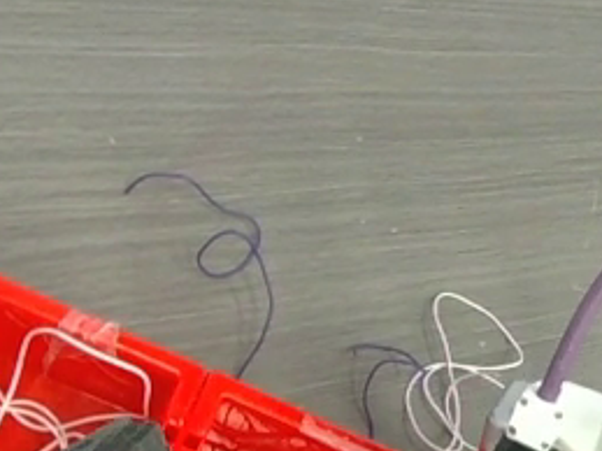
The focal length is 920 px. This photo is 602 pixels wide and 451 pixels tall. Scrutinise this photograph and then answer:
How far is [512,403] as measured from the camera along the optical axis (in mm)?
350

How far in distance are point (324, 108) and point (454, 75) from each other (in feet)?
0.367

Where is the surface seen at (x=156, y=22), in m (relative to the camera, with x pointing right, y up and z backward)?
(-0.082, 0.118, -0.574)

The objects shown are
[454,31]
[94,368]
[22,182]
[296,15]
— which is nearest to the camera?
[94,368]

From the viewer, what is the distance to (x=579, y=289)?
619mm

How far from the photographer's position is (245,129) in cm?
56.8

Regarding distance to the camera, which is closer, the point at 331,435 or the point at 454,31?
the point at 331,435

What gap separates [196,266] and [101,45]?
13.8 centimetres

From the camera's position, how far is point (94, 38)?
0.554 metres

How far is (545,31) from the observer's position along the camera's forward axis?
2.312ft

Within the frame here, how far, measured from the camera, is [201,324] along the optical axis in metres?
0.509

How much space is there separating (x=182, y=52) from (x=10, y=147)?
119 mm

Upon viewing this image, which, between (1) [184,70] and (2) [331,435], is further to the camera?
(1) [184,70]

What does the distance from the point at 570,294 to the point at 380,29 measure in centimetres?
22.3

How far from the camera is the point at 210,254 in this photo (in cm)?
52.7

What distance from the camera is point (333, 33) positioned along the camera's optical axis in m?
0.623

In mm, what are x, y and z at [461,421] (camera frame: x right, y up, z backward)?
(97, -120, -543)

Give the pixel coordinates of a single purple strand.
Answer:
[221,240]
